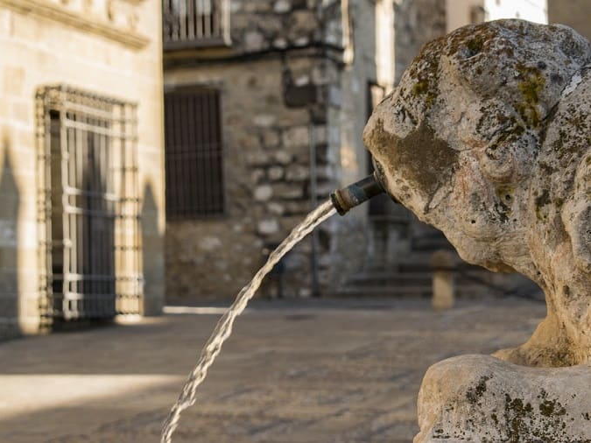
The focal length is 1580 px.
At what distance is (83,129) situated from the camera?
15127 millimetres

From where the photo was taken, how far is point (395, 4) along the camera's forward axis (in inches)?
1077

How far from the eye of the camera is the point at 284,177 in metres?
23.9

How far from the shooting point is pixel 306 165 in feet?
77.6

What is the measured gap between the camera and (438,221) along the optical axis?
3.79m

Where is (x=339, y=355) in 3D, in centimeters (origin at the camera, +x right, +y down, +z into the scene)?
(31, 96, 1125)

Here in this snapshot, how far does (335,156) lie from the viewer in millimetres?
23733

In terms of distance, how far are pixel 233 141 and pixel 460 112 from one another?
20.9 metres

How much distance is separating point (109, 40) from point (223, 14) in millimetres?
8053

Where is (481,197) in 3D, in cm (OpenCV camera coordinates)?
(43, -6, 363)

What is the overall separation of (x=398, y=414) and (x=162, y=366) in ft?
11.7

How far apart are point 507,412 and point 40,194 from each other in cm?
1164

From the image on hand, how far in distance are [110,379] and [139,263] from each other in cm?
701

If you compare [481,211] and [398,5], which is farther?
[398,5]

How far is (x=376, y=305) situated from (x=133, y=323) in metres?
4.94

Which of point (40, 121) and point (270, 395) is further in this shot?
point (40, 121)

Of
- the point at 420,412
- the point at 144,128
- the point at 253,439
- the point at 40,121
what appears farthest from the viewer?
the point at 144,128

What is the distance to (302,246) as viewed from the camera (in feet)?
77.6

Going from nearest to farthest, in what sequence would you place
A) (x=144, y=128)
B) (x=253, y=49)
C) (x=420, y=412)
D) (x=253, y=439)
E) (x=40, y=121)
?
(x=420, y=412)
(x=253, y=439)
(x=40, y=121)
(x=144, y=128)
(x=253, y=49)

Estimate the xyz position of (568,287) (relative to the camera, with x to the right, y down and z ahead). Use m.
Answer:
(0.58, 0.14, 3.37)

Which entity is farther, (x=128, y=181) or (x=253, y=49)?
(x=253, y=49)

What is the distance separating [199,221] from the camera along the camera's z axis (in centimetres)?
2465

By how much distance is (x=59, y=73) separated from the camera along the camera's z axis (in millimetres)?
14977
